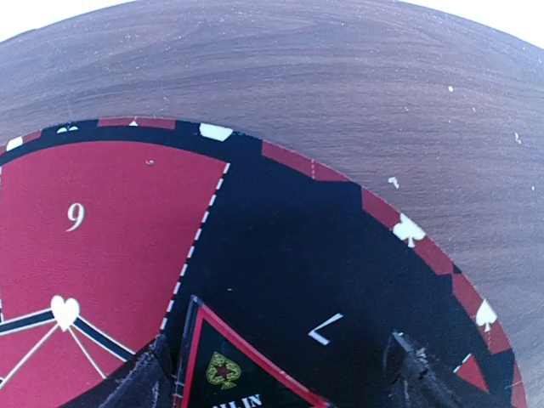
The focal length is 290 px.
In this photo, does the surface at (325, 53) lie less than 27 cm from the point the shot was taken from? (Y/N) Y.
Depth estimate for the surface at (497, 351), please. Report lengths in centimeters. 9.8 cm.
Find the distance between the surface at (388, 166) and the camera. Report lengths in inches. 5.0 in.
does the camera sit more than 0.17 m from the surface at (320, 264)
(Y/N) N.
